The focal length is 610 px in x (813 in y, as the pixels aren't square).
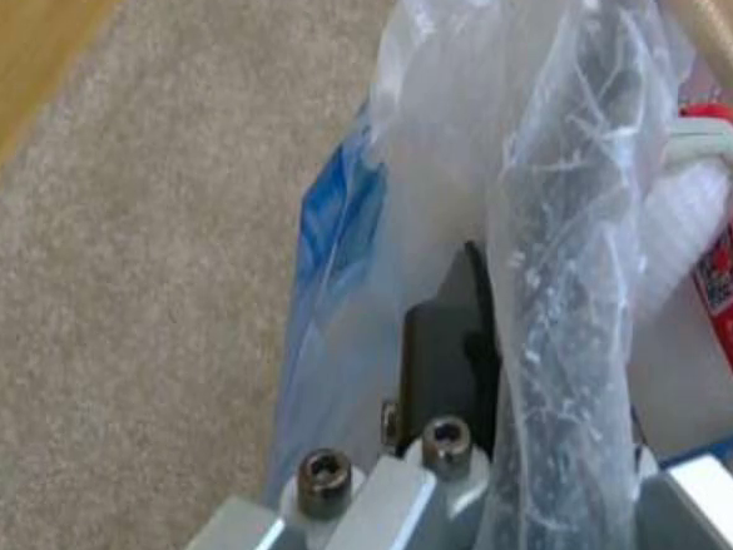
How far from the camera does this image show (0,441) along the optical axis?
0.420m

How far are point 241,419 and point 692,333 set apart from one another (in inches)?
13.26

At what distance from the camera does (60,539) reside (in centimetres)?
40.0

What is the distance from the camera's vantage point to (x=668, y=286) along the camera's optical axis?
15.2 centimetres

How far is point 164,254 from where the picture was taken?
484 mm

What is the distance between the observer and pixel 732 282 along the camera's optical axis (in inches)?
6.11

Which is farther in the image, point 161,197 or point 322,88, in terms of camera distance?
point 322,88

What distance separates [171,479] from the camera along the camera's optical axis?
42.1cm

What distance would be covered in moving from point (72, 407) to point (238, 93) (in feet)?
0.778

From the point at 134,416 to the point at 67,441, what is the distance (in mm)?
42

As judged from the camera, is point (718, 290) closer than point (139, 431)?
Yes

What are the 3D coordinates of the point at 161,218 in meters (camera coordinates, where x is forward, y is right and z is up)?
(0.496, -0.157, 0.033)

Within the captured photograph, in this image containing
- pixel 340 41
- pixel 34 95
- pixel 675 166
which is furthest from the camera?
pixel 340 41

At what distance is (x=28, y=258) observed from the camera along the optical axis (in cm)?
47.1

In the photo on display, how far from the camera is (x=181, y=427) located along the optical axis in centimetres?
43.6

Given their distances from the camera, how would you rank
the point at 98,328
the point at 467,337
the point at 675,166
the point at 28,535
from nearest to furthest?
1. the point at 467,337
2. the point at 675,166
3. the point at 28,535
4. the point at 98,328

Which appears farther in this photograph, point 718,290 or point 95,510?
point 95,510

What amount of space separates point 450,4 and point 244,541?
0.348ft

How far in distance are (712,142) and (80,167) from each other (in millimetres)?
475

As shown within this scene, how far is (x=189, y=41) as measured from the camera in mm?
567

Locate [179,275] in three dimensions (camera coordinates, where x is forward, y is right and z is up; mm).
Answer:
(479, -138, 0)

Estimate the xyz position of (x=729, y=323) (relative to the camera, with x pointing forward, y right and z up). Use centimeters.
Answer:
(15.7, 9.9, -1.0)

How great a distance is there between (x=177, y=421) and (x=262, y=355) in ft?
0.220
